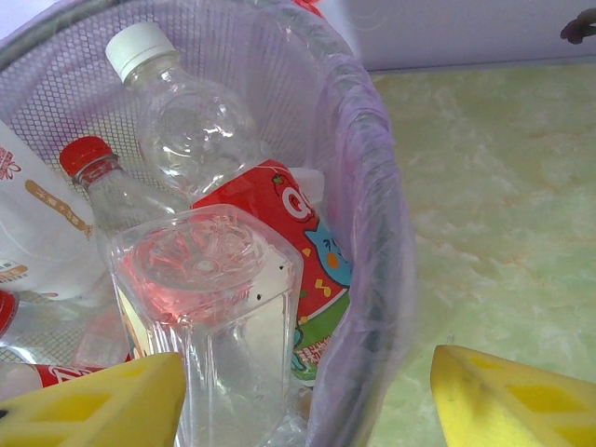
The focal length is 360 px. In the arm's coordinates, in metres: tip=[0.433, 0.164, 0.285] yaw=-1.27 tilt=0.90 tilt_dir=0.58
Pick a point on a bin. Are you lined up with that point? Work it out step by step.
Bin: at (42, 100)
Where the gripper would land if lowered vertically: (408, 376)
Offset right in the image ≈ -0.156 m
Offset up in the image ≈ 0.147 m
Image right, in the arm's axes = (cos(yaw), sin(yaw)) = (cos(-1.27), sin(-1.27)) = (0.296, -0.955)
Image up, in the arm's axes = (-sin(yaw), cos(yaw)) = (0.955, 0.296)
Move = offset right * image right + offset up * image up = -0.156 * (0.296, -0.955) + 0.147 * (0.955, 0.296) = (0.094, 0.192) m
New position = tip + move = (0.433, 0.164) + (0.094, 0.192) = (0.527, 0.356) m
Distance to move = sqrt(0.094^2 + 0.192^2) = 0.214 m
Lined up (within 0.02 m)? 0.214 >= 0.02, so no
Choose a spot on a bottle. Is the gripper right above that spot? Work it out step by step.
Bottle: at (201, 148)
Where the gripper would land if lowered vertically: (408, 376)
Offset right in the image ≈ -0.061 m
Offset up in the image ≈ 0.103 m
Image right, in the arm's axes = (cos(yaw), sin(yaw)) = (cos(-1.27), sin(-1.27)) = (0.296, -0.955)
Image up, in the arm's axes = (-sin(yaw), cos(yaw)) = (0.955, 0.296)
Move = offset right * image right + offset up * image up = -0.061 * (0.296, -0.955) + 0.103 * (0.955, 0.296) = (0.080, 0.089) m
New position = tip + move = (0.433, 0.164) + (0.080, 0.089) = (0.513, 0.253) m
Distance to move = sqrt(0.080^2 + 0.089^2) = 0.120 m
Lined up (within 0.02 m)? 0.120 >= 0.02, so no
